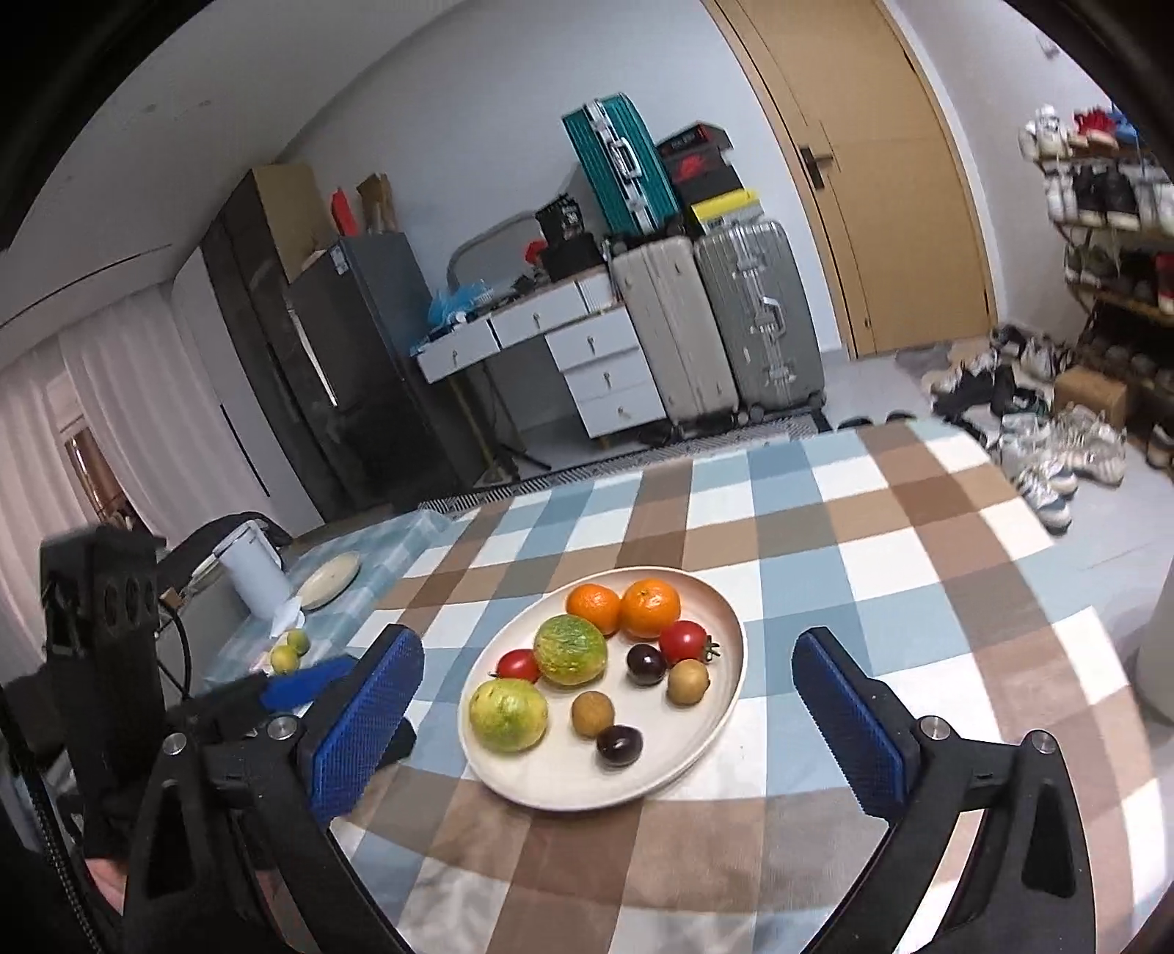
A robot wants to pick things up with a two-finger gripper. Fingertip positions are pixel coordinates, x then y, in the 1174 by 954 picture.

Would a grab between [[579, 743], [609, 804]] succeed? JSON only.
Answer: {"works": false, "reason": "slips"}

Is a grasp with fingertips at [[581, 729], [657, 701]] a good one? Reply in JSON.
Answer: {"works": false, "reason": "misses"}

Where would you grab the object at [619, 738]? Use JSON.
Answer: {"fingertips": [[585, 767], [668, 743]]}

